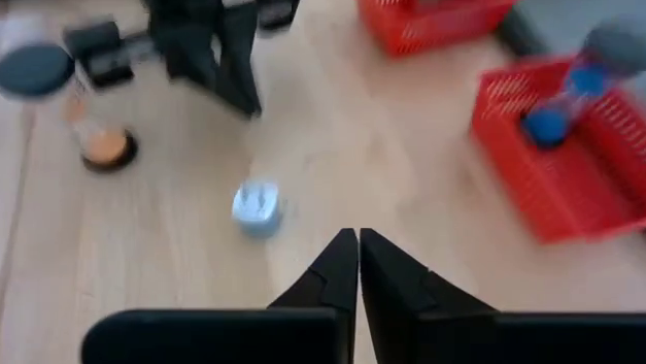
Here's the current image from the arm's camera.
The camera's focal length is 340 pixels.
Looking through the camera, the surface at (489, 317) is about 3.6cm away.
Between the surface at (97, 222) and the surface at (69, 90), the more distant from the lens is the surface at (97, 222).
The surface at (23, 77) sits 21.0cm from the camera.
The camera's distance to the surface at (606, 234) comes out to 20.9cm.
The depth of the surface at (475, 269) is 25.3cm.
A straight line from the surface at (69, 90) to the surface at (309, 184) would be 18.4cm long.
The range from the camera to the surface at (309, 184) is 28.7cm.
In the real scene, the surface at (23, 77) and the surface at (489, 317) are separated by 28.2cm, point to point.
